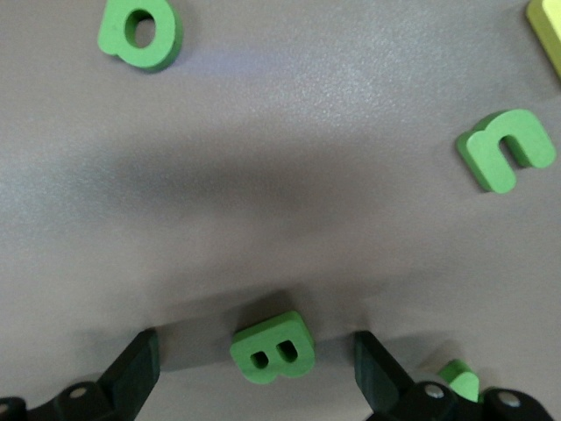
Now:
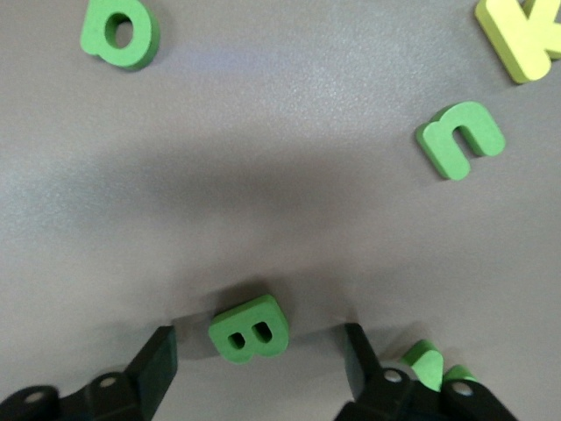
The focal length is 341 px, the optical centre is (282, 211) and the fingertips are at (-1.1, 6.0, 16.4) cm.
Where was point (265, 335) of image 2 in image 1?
[290, 354]
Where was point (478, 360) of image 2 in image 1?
[514, 382]
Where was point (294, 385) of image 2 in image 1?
[318, 405]
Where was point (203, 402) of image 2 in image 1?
out of view
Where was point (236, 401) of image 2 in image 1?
out of view
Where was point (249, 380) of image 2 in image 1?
[271, 400]
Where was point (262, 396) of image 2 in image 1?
[282, 413]
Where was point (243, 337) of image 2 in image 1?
[266, 356]
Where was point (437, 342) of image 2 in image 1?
[471, 362]
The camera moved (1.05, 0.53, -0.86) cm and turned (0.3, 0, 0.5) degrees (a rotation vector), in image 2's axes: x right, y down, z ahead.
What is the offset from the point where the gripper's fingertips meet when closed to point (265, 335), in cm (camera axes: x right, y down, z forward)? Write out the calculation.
In image 1: (290, 354)
Lens distortion: small
Without the rotation = (290, 354) rotated by (-0.3, 0, -0.5) degrees = (291, 356)
Shift in x = 291 − 265 = 26 px
Pixels from centre = 291 − 282 = 9 px
Depth = (focal length × move right − pixels from centre × move ahead) / shift = (341 × 1.05 − 9 × (-0.86)) / 26 = (358.05 − (-7.74)) / 26 = 365.79 / 26 = 14.1 cm
Right of the camera = (x − centre x) × depth / focal length = (265 − 282) × 14.1 / 341 = -0.7 cm
Down from the camera = (y − centre y) × depth / focal length = (335 − 211) × 14.1 / 341 = 5.1 cm
From the fingertips = (right, down, depth) − fingertips = (-0.7, 5.1, 14.1) − (-1.1, 6.0, 16.4) = (0.4, -0.9, -2.3) cm
Between the fingers? maybe
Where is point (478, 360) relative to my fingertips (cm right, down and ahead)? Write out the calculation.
In image 1: (514, 382)
Lens distortion: small
Without the rotation = (514, 382) rotated by (-0.3, 0, -0.5) degrees = (516, 382)
Shift in x = 516 − 478 = 38 px
Pixels from centre = 516 − 282 = 234 px
Depth = (focal length × move right − pixels from centre × move ahead) / shift = (341 × 1.05 − 234 × (-0.86)) / 38 = (358.05 − (-201.24)) / 38 = 559.29 / 38 = 14.7 cm
Right of the camera ≈ 8.6 cm
Down from the camera ≈ 6.5 cm
From the fingertips = (right, down, depth) − fingertips = (8.6, 6.5, 14.7) − (-1.1, 6.0, 16.4) = (9.7, 0.5, -1.7) cm
Between the fingers? no
